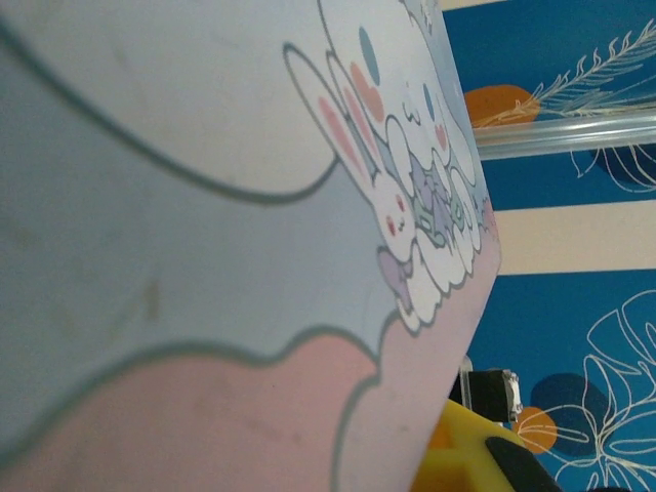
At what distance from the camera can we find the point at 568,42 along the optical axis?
513 millimetres

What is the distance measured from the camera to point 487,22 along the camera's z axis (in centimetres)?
48.6

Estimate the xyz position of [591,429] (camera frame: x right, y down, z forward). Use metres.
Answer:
(0.367, 0.258, 0.556)

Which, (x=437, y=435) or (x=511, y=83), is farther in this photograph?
(x=511, y=83)

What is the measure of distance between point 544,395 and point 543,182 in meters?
0.341

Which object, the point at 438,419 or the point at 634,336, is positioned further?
the point at 634,336

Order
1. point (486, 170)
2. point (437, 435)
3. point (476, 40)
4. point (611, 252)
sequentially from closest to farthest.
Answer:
point (437, 435) < point (476, 40) < point (611, 252) < point (486, 170)

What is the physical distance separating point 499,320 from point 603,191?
27.7cm

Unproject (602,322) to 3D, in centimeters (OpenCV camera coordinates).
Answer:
(40.8, 11.5, 59.6)

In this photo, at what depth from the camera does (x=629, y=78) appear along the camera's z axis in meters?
0.575

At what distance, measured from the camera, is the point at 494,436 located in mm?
64

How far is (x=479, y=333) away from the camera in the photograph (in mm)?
624

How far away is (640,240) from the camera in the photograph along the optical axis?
2.035 feet

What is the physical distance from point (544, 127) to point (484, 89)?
0.505 ft

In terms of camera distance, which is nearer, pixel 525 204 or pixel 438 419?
pixel 438 419

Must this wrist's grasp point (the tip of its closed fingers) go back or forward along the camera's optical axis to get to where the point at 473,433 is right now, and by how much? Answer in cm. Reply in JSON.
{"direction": "back", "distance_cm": 2.9}

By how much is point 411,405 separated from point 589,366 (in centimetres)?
64.7

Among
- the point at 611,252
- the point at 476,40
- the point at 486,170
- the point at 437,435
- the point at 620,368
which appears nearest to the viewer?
the point at 437,435

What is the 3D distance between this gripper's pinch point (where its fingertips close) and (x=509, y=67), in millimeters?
598

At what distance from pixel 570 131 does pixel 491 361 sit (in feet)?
1.324

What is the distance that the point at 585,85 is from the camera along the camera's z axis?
0.589m

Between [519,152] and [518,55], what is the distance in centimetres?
19.6

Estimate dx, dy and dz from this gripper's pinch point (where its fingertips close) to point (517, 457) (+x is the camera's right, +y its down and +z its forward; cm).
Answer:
(2.6, -0.4, -3.6)

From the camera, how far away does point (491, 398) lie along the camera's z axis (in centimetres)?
18.7

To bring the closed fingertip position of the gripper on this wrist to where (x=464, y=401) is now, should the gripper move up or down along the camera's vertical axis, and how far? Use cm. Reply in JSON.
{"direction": "down", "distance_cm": 3.8}

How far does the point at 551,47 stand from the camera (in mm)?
523

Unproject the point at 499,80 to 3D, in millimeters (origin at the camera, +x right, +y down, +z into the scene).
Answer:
(248, -239, 581)
